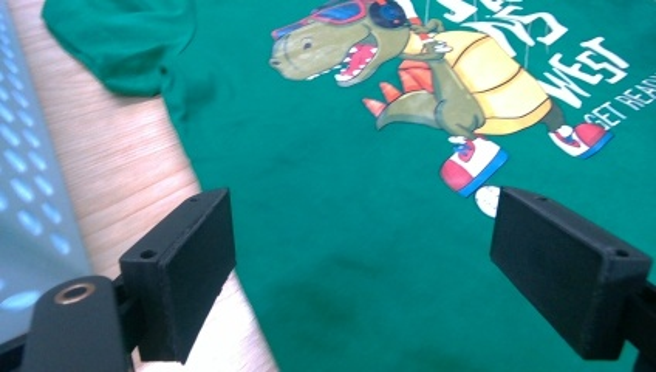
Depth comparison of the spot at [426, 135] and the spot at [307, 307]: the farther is the spot at [426, 135].
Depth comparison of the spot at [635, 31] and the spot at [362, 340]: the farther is the spot at [635, 31].
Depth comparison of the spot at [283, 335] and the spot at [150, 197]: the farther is the spot at [150, 197].
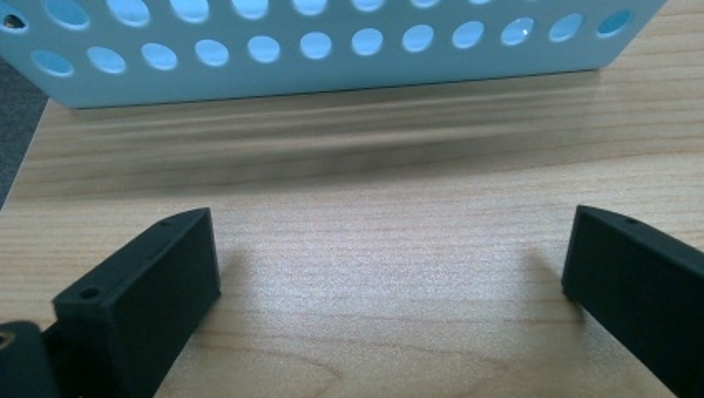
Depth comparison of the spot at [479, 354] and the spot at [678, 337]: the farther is the spot at [479, 354].
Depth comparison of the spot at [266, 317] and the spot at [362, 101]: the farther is the spot at [362, 101].
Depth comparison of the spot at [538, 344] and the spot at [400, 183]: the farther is the spot at [400, 183].
